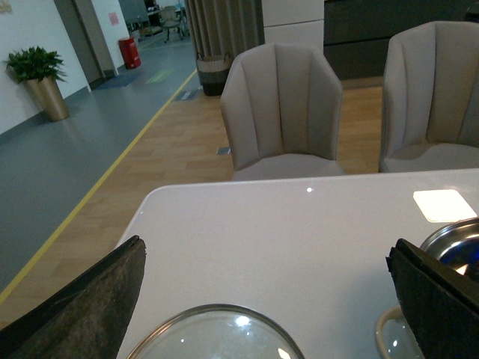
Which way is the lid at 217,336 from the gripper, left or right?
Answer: left
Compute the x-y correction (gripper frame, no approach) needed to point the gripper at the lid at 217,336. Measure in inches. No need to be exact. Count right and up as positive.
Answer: -1, -12
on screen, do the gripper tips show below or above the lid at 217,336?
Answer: above
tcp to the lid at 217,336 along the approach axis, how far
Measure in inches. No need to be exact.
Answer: 6
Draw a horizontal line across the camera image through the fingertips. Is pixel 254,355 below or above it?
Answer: below
